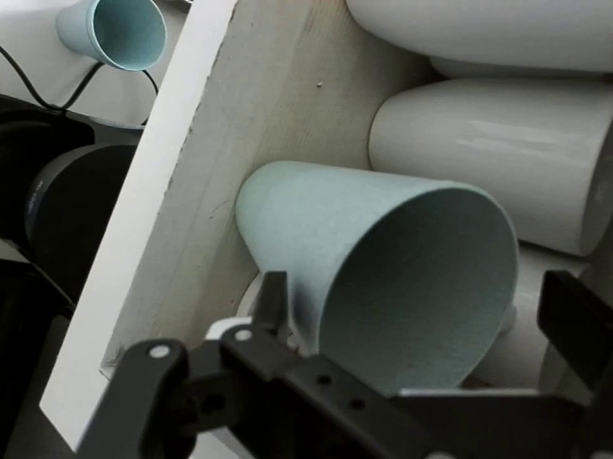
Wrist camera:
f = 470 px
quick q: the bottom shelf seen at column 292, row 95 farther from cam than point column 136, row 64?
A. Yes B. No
B.
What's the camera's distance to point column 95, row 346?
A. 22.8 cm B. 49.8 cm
A.
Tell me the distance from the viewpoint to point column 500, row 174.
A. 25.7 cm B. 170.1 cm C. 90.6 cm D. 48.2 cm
A.
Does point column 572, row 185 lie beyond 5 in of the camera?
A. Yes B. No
A.
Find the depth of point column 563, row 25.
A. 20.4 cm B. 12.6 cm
A.
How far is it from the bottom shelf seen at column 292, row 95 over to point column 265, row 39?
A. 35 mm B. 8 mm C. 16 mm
A.
